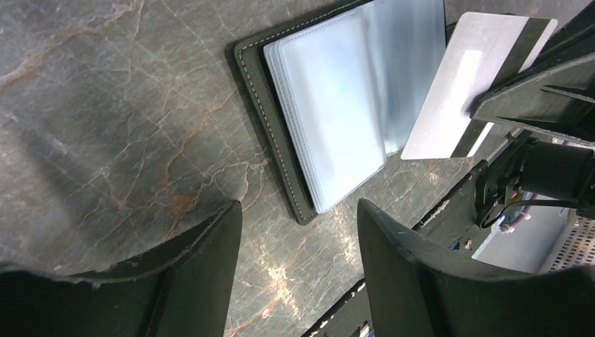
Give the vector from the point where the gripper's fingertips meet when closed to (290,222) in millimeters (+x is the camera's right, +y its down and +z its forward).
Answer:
(-5, 13, 29)

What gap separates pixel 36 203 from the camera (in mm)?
104

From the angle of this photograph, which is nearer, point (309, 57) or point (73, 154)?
point (73, 154)

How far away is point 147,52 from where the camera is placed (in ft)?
0.37

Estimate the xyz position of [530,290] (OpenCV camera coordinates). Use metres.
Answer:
(0.031, 0.016, 0.040)

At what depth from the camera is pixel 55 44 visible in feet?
0.32

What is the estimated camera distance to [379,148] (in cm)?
19.4

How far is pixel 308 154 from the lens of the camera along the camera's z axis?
15.8 cm

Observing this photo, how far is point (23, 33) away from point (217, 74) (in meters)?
0.06

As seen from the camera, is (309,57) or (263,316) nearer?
(309,57)

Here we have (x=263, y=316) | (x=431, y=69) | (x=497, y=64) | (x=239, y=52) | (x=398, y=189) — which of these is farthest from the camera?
(x=398, y=189)

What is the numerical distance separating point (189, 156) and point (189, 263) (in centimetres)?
6.5

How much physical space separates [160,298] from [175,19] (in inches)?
3.99

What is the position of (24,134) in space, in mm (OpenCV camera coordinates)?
(-91, -11, 98)

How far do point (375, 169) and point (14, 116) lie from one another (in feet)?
0.56

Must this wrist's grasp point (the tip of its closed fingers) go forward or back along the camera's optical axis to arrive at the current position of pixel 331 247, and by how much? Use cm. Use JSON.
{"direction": "forward", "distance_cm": 5.7}

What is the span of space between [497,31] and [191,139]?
0.15m

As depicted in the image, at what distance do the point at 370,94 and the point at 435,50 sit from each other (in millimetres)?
68

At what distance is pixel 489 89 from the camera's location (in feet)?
0.53

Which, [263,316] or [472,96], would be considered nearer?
[472,96]

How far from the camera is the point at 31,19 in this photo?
0.09 m

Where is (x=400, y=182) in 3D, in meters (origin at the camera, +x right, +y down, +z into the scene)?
(0.077, 0.010, 0.237)

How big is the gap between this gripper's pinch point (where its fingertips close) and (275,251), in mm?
42

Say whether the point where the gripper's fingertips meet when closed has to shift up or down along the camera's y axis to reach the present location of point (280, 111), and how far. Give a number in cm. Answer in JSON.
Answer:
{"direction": "up", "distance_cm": 4.6}

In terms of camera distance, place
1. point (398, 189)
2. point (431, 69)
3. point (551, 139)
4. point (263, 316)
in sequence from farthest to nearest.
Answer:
point (551, 139) > point (398, 189) > point (431, 69) > point (263, 316)

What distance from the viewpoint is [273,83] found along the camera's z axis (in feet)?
0.45

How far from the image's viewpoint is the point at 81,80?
10.3 centimetres
